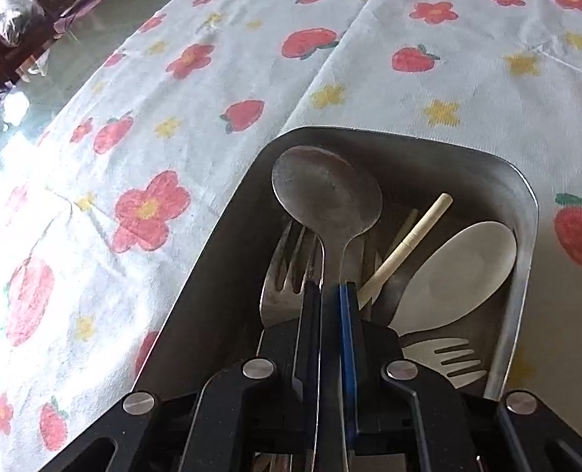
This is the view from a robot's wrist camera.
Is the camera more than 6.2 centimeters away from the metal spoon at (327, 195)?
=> yes
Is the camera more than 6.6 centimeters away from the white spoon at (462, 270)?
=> yes
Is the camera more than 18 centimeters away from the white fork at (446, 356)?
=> no
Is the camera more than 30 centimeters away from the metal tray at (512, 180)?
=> no
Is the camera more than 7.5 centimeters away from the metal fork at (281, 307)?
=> yes
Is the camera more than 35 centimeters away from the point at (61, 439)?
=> no
